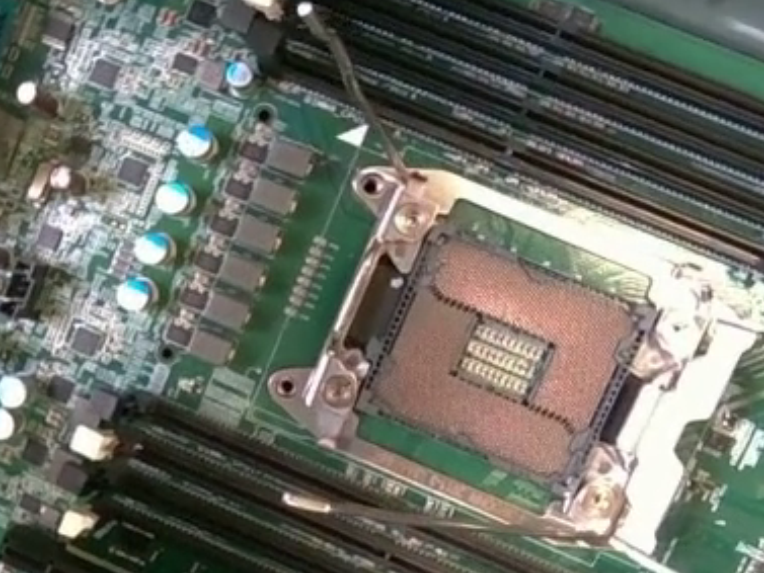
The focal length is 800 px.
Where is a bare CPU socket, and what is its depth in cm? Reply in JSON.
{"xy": [511, 339], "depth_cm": 20.2}
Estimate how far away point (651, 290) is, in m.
0.20
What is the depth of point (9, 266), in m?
0.21
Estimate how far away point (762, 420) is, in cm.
19.8
